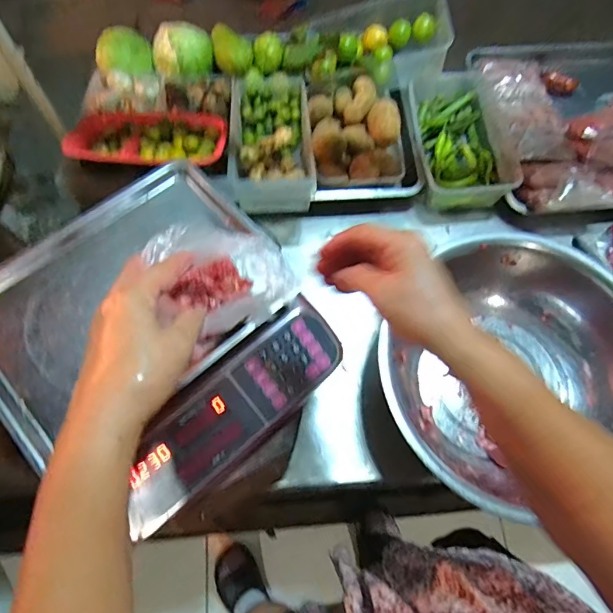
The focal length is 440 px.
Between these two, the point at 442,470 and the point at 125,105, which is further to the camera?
the point at 125,105

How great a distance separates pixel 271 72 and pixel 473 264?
513 millimetres

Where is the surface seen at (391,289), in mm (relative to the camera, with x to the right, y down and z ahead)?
(64, -13, 332)

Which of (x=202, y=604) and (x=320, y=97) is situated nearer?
(x=320, y=97)

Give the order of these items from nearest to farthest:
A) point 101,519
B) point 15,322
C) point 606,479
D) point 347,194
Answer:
point 101,519 → point 606,479 → point 15,322 → point 347,194

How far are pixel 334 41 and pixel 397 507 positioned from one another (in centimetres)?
106.8

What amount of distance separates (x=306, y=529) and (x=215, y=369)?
83.8 centimetres

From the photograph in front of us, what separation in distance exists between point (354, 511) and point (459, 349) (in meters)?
0.986

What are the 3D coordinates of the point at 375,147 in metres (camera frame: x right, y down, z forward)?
(0.116, -0.266, 0.742)

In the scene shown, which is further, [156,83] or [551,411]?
[156,83]

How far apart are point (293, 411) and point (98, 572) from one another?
0.320 m

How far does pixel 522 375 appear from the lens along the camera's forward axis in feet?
1.010

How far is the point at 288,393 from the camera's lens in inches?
20.74

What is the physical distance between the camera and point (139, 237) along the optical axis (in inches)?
21.11

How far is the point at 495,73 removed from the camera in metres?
0.889

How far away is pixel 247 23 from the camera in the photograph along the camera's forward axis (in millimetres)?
1967

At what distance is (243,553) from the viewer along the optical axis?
1119mm

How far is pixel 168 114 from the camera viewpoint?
0.751 m

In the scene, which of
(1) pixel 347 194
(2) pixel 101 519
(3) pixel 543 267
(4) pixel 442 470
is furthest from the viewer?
(1) pixel 347 194

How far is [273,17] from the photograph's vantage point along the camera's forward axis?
6.568 ft

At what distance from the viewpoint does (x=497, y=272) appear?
67.9 centimetres

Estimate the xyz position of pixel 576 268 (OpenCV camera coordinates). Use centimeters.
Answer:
(38.4, -5.4, 62.9)

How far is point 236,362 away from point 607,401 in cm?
50.5
